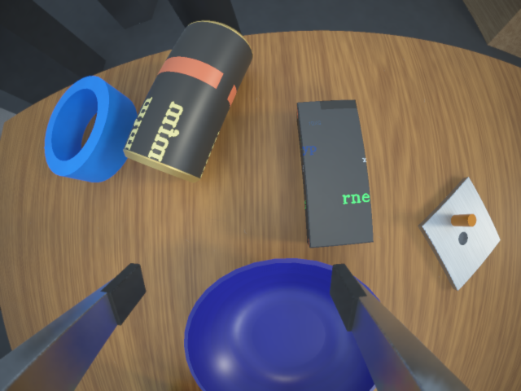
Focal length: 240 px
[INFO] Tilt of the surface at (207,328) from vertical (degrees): 36 deg
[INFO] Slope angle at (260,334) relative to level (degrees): 0 deg
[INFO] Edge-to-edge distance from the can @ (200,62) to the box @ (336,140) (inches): 2.0 in
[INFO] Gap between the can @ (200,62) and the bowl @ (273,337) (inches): 2.8 in
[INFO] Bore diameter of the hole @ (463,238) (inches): 0.5 in
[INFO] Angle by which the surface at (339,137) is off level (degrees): 0 deg
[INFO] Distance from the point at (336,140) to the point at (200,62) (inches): 4.3 in
